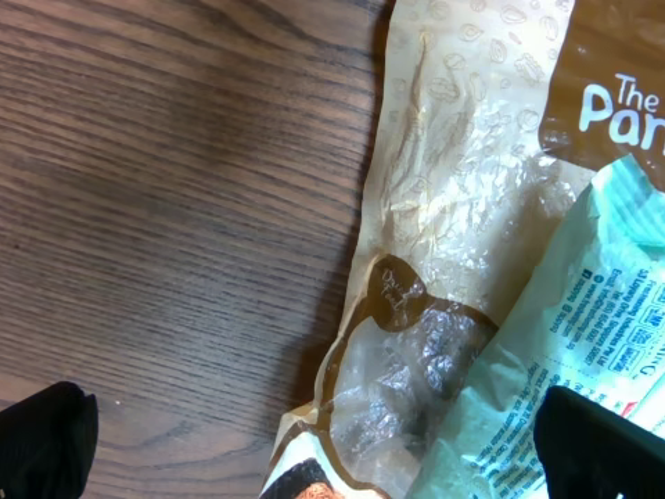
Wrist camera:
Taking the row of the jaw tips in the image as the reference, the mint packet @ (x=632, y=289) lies above it.
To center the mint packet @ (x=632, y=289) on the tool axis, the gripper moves 7 cm to the right and 3 cm up.
